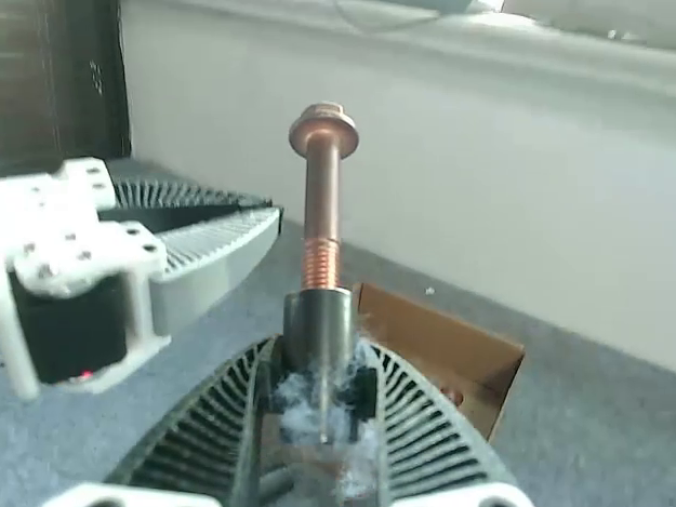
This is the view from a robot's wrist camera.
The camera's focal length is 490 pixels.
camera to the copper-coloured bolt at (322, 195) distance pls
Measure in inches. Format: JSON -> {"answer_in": 4.8}
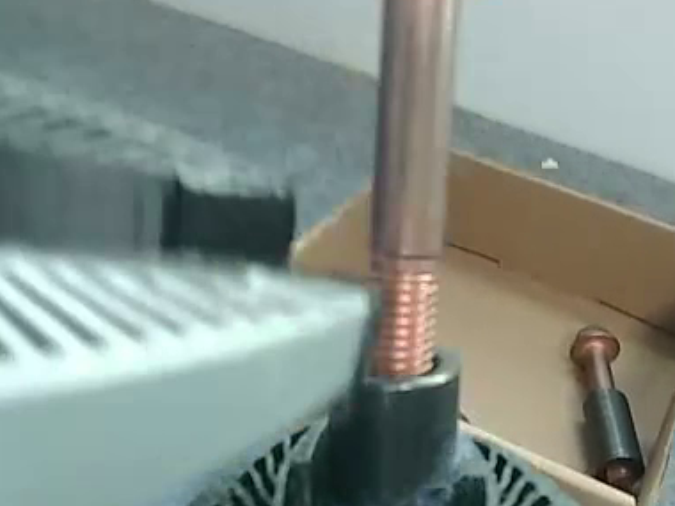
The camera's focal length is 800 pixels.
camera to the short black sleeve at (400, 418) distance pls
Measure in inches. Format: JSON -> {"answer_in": 4.0}
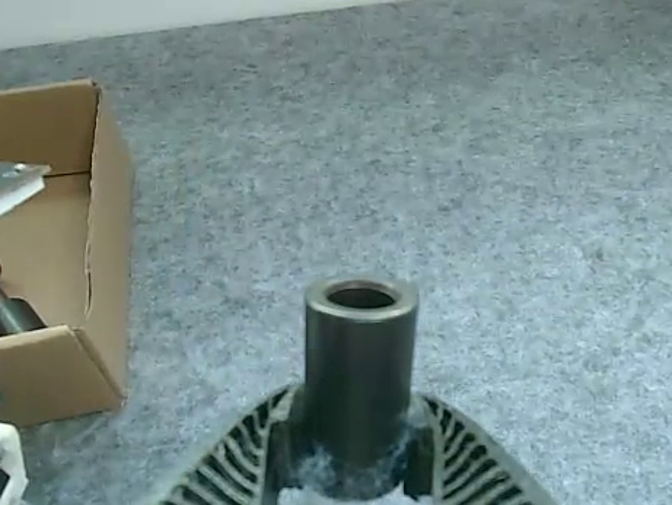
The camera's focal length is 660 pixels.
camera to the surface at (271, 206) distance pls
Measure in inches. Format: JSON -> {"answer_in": 13.2}
